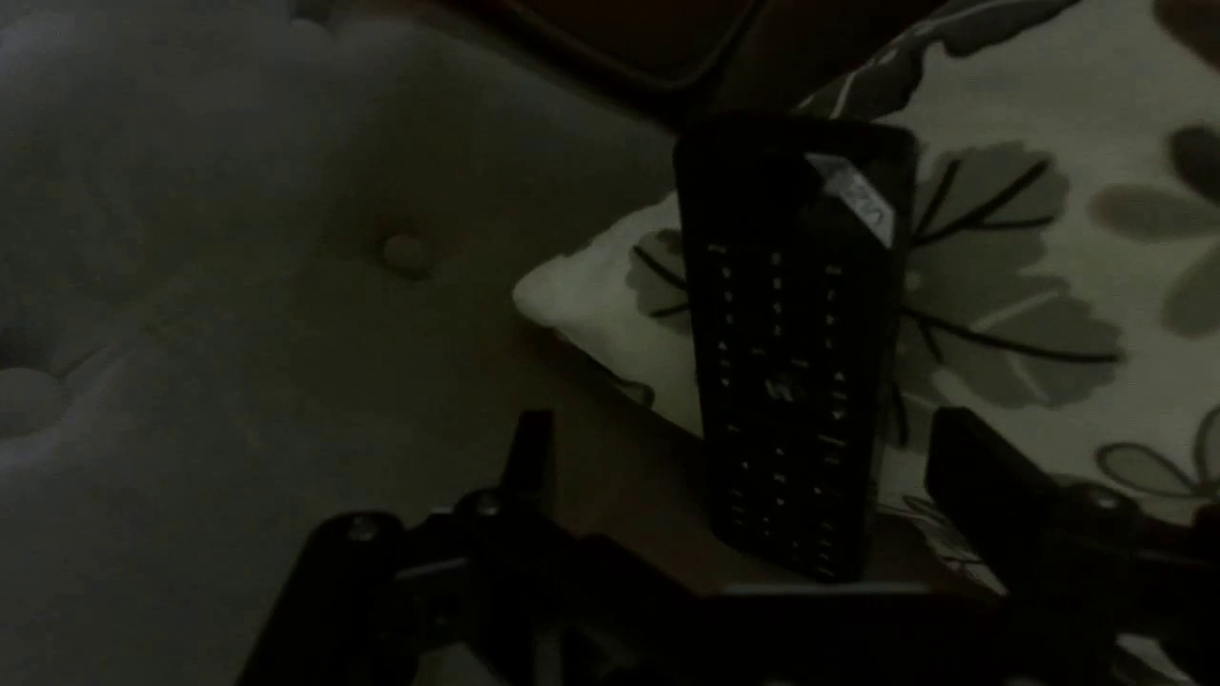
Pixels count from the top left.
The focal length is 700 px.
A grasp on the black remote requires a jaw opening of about two inches.
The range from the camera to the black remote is eight inches.
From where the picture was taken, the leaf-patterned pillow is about seven inches away.
